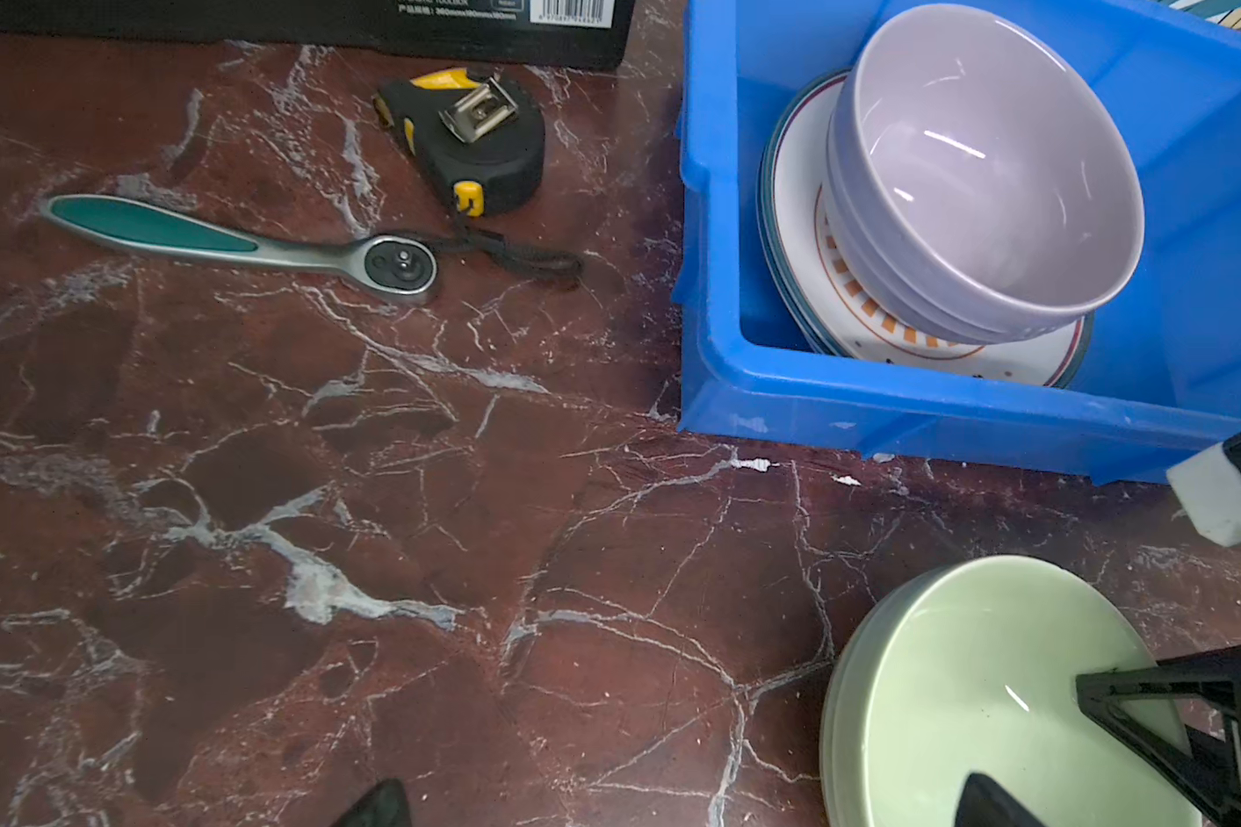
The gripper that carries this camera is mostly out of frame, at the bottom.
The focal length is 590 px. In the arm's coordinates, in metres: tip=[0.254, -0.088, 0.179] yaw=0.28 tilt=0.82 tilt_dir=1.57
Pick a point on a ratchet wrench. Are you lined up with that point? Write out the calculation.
Ratchet wrench: at (251, 239)
Going straight down, the gripper lands at: (563, 723)
Gap right in the image: about -0.147 m
Gap up in the image: about 0.189 m
Image right, in the arm's axes = (cos(yaw), sin(yaw)) = (cos(0.28), sin(0.28)) = (0.961, 0.276)
Image up, in the arm's axes = (-sin(yaw), cos(yaw)) = (-0.276, 0.961)
Move = gap right * image right + gap up * image up = -0.147 * (0.961, 0.276) + 0.189 * (-0.276, 0.961) = (-0.193, 0.141) m
Target = tip + move = (0.254, -0.088) + (-0.193, 0.141) = (0.061, 0.053) m
Length of the move = sqrt((-0.193)^2 + 0.141^2) = 0.239 m
Lined up (within 0.02 m)? 0.239 >= 0.02, so no
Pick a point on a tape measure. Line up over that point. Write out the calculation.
Tape measure: at (469, 138)
Going straight down, the gripper lands at: (563, 723)
Gap right in the image: about -0.059 m
Gap up in the image: about 0.239 m
Image right, in the arm's axes = (cos(yaw), sin(yaw)) = (cos(0.28), sin(0.28)) = (0.961, 0.276)
Image up, in the arm's axes = (-sin(yaw), cos(yaw)) = (-0.276, 0.961)
Move = gap right * image right + gap up * image up = -0.059 * (0.961, 0.276) + 0.239 * (-0.276, 0.961) = (-0.123, 0.213) m
Target = tip + move = (0.254, -0.088) + (-0.123, 0.213) = (0.131, 0.125) m
Length of the move = sqrt((-0.123)^2 + 0.213^2) = 0.246 m
Lined up to begin with (within 0.02 m)? 0.246 >= 0.02, so no
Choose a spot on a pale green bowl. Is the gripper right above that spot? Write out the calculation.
Pale green bowl: at (1000, 744)
Going straight down, the gripper lands at: (563, 723)
Gap right in the image: about 0.204 m
Gap up in the image: about -0.013 m
Image right, in the arm's axes = (cos(yaw), sin(yaw)) = (cos(0.28), sin(0.28)) = (0.961, 0.276)
Image up, in the arm's axes = (-sin(yaw), cos(yaw)) = (-0.276, 0.961)
Move = gap right * image right + gap up * image up = 0.204 * (0.961, 0.276) + (-0.013) * (-0.276, 0.961) = (0.200, 0.044) m
Target = tip + move = (0.254, -0.088) + (0.200, 0.044) = (0.454, -0.044) m
Length of the move = sqrt(0.200^2 + 0.044^2) = 0.205 m
Lined up (within 0.02 m)? 0.205 >= 0.02, so no
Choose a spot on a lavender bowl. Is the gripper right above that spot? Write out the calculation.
Lavender bowl: at (1000, 171)
Going straight down, the gripper lands at: (563, 723)
Gap right in the image: about 0.210 m
Gap up in the image: about 0.258 m
Image right, in the arm's axes = (cos(yaw), sin(yaw)) = (cos(0.28), sin(0.28)) = (0.961, 0.276)
Image up, in the arm's axes = (-sin(yaw), cos(yaw)) = (-0.276, 0.961)
Move = gap right * image right + gap up * image up = 0.210 * (0.961, 0.276) + 0.258 * (-0.276, 0.961) = (0.131, 0.306) m
Target = tip + move = (0.254, -0.088) + (0.131, 0.306) = (0.385, 0.218) m
Length of the move = sqrt(0.131^2 + 0.306^2) = 0.333 m
Lined up (within 0.02 m)? 0.333 >= 0.02, so no
